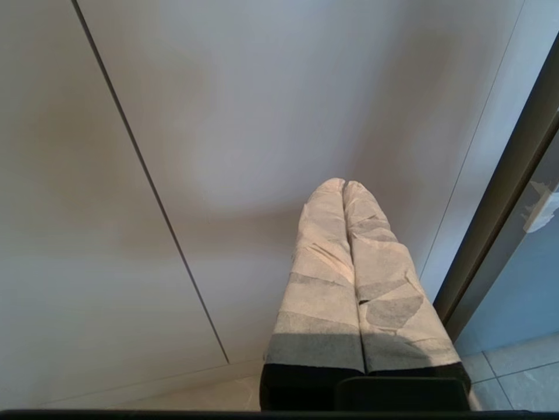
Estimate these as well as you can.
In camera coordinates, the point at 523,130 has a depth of 582 millimeters.
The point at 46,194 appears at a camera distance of 488 millimeters.
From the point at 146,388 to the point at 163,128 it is 802 millimeters.
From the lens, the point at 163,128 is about 451 millimeters away.
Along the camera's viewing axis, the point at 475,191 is 654 millimeters out.
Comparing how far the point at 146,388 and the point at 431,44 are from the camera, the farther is the point at 146,388.
